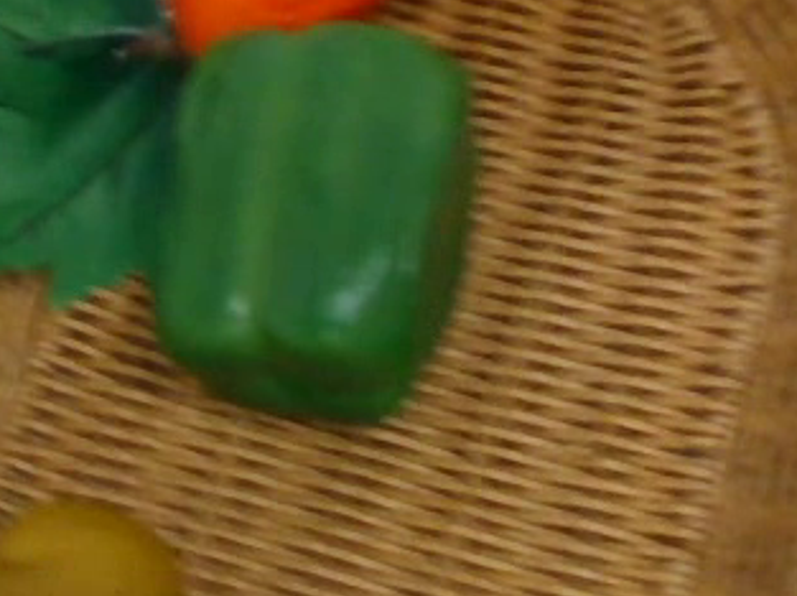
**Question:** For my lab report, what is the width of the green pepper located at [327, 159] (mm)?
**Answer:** ~65 millimetres.

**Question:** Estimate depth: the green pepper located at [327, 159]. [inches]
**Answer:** ~12.6 inches.

